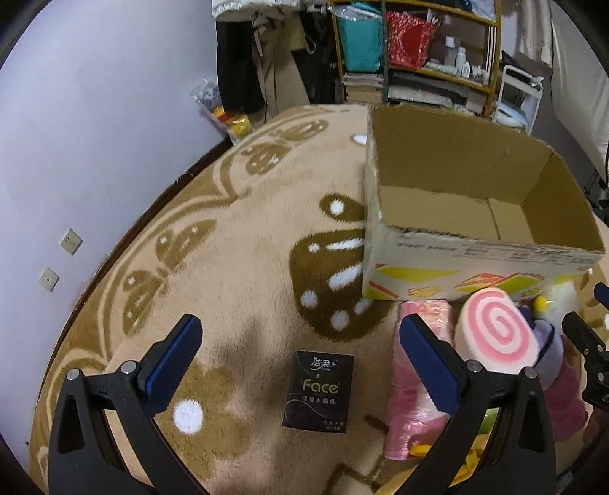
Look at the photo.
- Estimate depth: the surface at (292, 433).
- 146 millimeters.
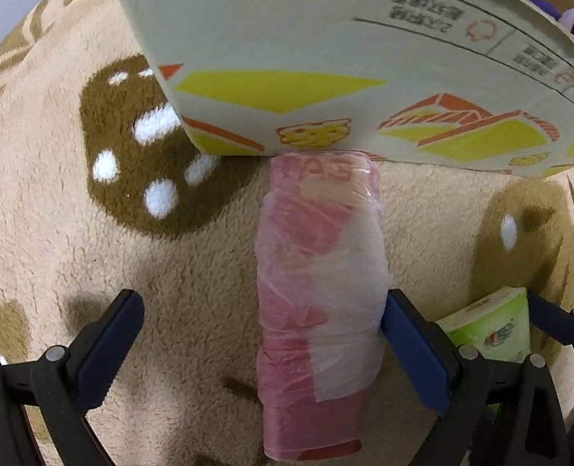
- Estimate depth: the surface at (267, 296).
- 108 millimeters.
